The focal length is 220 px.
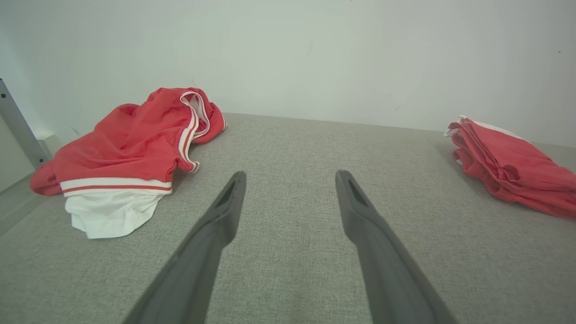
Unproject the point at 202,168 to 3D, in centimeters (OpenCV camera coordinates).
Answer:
(-11.8, -0.5, 29.9)

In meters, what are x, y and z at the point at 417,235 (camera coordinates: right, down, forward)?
(0.133, 0.066, 0.223)

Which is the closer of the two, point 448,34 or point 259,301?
point 259,301

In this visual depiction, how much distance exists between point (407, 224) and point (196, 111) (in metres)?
0.355

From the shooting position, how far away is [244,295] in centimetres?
17.8

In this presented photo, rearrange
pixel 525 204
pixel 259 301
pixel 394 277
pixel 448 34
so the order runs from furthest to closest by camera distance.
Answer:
pixel 448 34 → pixel 525 204 → pixel 259 301 → pixel 394 277

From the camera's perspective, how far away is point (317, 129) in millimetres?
423

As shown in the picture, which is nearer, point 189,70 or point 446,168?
point 446,168

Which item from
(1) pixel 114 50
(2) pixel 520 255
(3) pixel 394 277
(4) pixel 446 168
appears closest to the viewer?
(3) pixel 394 277

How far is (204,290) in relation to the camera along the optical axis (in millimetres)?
67

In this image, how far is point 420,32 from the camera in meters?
0.522

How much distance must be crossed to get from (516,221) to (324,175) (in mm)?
233

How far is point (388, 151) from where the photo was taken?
352mm

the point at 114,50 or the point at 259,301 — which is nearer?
the point at 259,301

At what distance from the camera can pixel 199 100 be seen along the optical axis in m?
0.364

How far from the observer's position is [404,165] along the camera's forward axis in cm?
31.9

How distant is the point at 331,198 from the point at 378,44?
0.493 meters

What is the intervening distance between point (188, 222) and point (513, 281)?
1.055ft

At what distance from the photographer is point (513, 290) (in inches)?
7.32

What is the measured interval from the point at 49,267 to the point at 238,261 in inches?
6.95

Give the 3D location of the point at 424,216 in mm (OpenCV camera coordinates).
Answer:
(153, 50, 243)

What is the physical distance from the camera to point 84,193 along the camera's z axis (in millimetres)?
231

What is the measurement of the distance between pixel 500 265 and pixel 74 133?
115.6 centimetres
